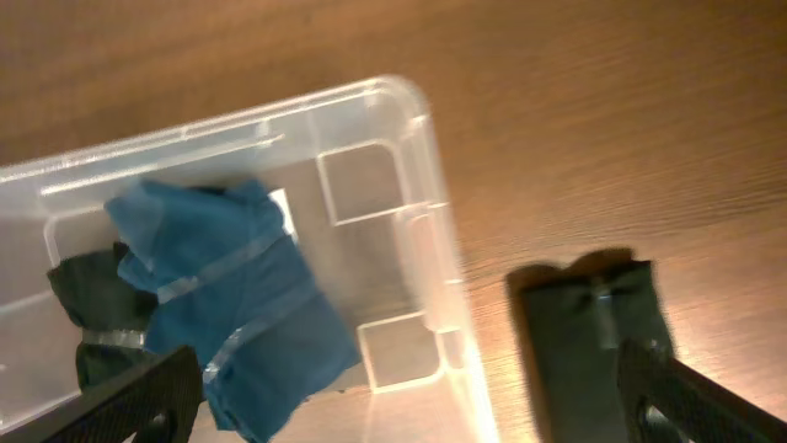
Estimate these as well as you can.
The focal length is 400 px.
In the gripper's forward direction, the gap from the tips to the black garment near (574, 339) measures 23.3 centimetres.
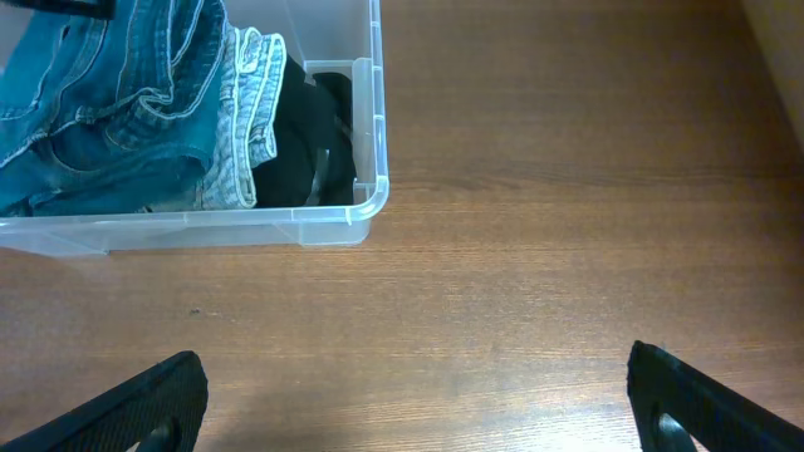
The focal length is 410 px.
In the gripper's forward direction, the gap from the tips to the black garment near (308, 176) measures 29.0 centimetres.
